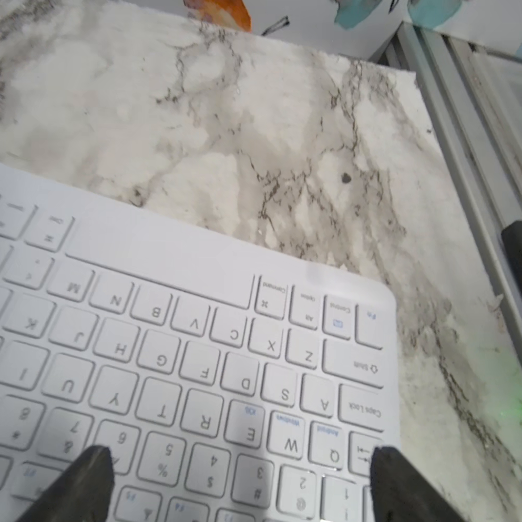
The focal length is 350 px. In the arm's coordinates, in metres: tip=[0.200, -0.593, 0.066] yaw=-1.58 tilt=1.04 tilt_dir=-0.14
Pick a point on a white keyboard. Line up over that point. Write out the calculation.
White keyboard: pixel (55, 352)
Going straight down, the gripper lands at: (212, 469)
Offset right in the image ≈ -0.063 m
Offset up in the image ≈ 0.036 m
Image right, in the arm's axes = (cos(yaw), sin(yaw)) = (cos(-1.58), sin(-1.58)) = (-0.009, -1.000)
Image up, in the arm's axes = (-sin(yaw), cos(yaw)) = (1.000, -0.009)
Move = offset right × image right + offset up × image up = -0.063 × (-0.009, -1.000) + 0.036 × (1.000, -0.009) = (0.037, 0.063) m
Goal = tip + move = (0.200, -0.593) + (0.037, 0.063) = (0.237, -0.530) m
Distance to move = √(0.037² + 0.063²) = 0.073 m
Lined up to begin with (within 0.02 m)? 0.073 ≥ 0.02, so no
